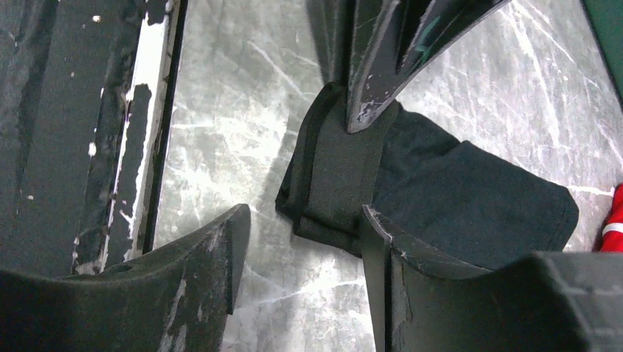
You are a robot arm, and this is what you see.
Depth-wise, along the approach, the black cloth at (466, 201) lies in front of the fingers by 43 millimetres.
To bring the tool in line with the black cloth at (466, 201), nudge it right.
